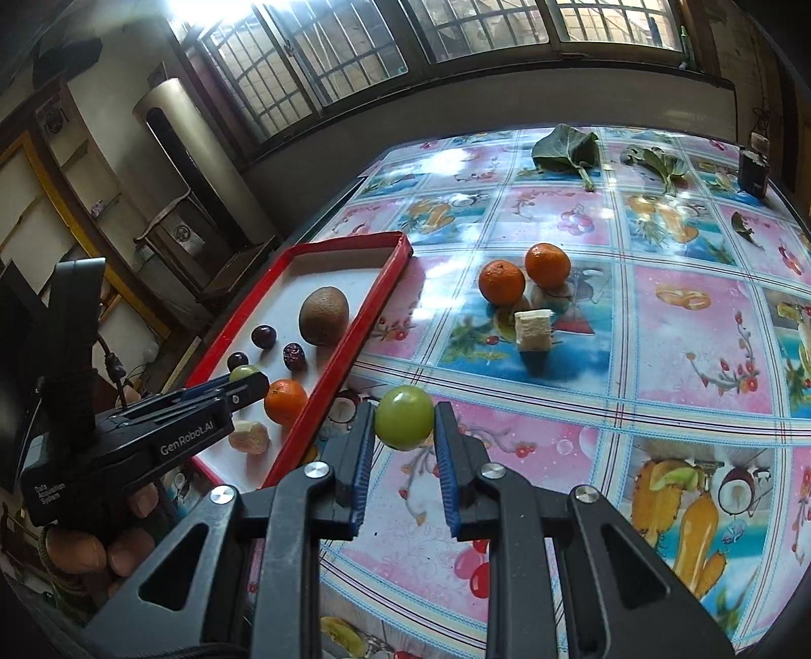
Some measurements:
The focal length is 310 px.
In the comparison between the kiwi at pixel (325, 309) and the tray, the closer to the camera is the kiwi.
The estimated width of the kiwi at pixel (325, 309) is 1.7 inches.
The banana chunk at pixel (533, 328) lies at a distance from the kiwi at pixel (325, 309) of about 6.6 inches.
